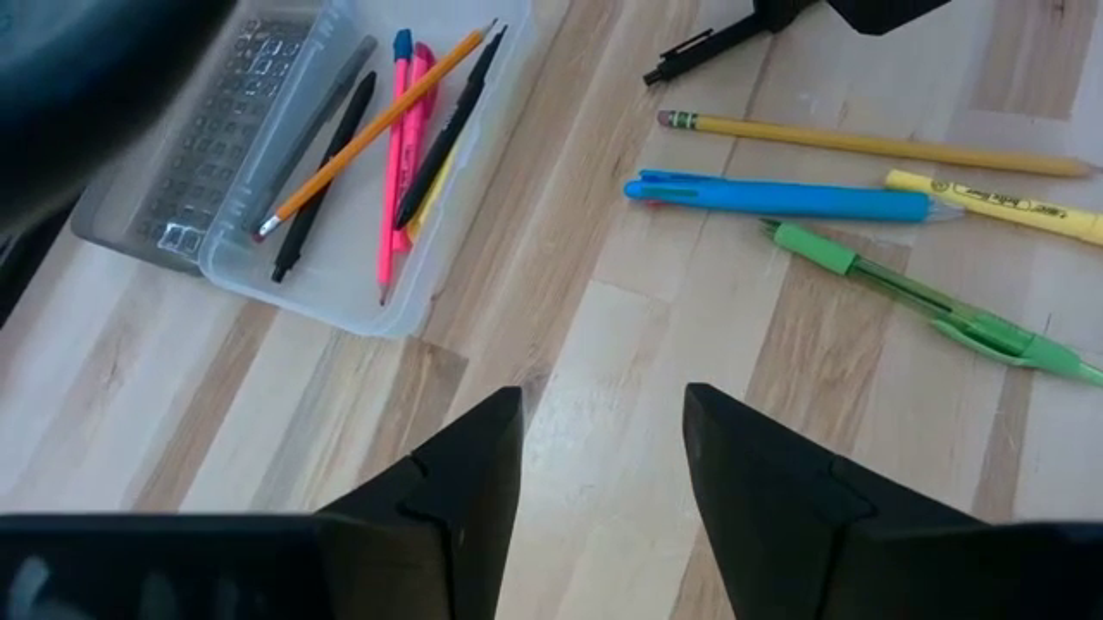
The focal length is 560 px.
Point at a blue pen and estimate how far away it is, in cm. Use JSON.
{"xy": [695, 190], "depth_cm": 26.8}
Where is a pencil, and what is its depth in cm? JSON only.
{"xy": [997, 161], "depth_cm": 24.0}
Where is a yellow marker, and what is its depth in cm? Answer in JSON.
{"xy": [1046, 216], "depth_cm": 22.5}
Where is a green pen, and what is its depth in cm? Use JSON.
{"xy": [990, 334], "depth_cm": 21.9}
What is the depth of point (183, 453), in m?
0.323
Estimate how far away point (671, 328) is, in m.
0.264
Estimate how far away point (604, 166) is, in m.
0.299
